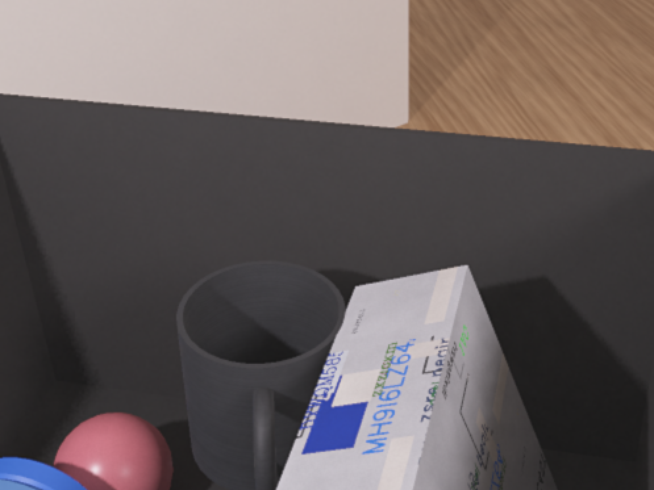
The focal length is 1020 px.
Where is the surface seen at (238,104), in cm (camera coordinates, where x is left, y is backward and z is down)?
(7.6, -88.4, -12.2)

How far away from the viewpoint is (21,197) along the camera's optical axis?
0.629m

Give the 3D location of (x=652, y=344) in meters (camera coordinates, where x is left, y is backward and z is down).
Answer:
(-0.185, -0.571, 0.057)

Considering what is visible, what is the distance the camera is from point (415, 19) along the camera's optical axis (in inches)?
48.73

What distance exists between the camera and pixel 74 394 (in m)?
0.702

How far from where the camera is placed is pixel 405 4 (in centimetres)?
94.3

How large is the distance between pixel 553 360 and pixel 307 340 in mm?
148

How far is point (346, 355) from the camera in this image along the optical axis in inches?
18.82

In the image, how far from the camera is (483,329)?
1.658 ft

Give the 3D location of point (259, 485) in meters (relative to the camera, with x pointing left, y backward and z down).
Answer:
(0.031, -0.472, 0.111)

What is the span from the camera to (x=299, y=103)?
0.922 m

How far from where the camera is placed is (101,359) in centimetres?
69.1

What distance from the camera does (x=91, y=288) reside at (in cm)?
65.7
